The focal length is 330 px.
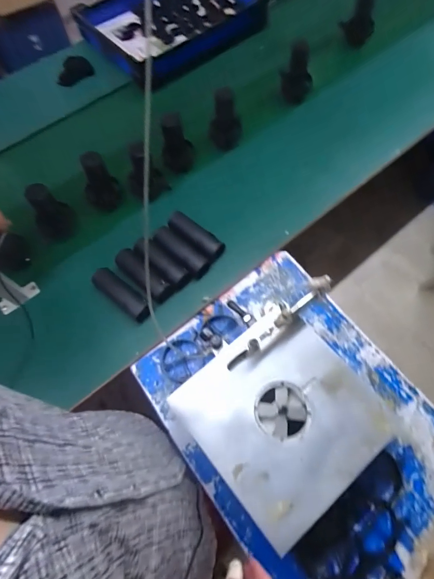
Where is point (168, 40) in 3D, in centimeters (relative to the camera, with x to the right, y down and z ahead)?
(-18.8, -97.5, 129.6)

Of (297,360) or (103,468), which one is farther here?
(297,360)

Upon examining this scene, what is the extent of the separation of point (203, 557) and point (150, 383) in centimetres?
34.4

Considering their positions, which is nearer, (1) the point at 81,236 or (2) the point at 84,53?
(1) the point at 81,236

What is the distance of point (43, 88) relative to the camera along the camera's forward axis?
126.5cm

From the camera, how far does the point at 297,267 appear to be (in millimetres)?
876

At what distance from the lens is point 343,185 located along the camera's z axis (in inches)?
46.24

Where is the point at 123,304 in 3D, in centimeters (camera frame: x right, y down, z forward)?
(-22.5, 3.7, 79.2)

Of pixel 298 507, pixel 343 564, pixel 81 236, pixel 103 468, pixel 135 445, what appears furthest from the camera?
pixel 81 236

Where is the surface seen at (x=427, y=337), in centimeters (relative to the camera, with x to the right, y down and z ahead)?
(102.0, 23.0, 160.1)

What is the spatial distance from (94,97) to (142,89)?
0.709ft

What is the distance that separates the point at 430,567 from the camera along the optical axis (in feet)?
2.050

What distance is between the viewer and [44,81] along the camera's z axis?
1.247 m

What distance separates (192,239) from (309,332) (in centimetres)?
38.4

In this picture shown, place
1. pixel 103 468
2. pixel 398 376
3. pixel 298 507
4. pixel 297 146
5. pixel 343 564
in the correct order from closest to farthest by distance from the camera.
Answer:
pixel 103 468 → pixel 298 507 → pixel 343 564 → pixel 398 376 → pixel 297 146

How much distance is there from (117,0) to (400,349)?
2.002 meters

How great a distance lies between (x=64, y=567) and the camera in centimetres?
25.0

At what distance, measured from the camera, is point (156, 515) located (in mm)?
420

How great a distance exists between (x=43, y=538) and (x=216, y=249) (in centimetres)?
67.6

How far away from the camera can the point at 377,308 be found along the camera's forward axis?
5.282 ft

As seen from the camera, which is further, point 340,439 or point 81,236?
point 81,236

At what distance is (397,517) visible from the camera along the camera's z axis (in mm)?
645

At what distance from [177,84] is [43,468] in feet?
4.142
